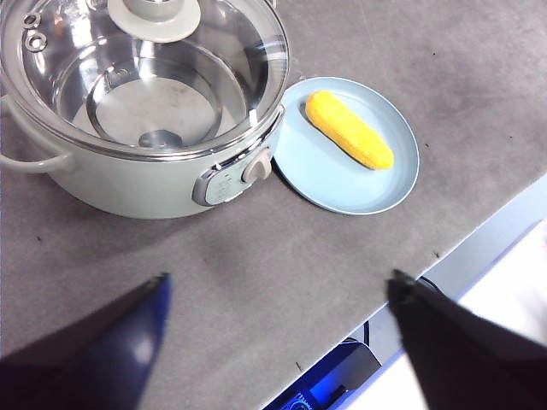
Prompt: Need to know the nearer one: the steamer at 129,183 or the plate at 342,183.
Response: steamer

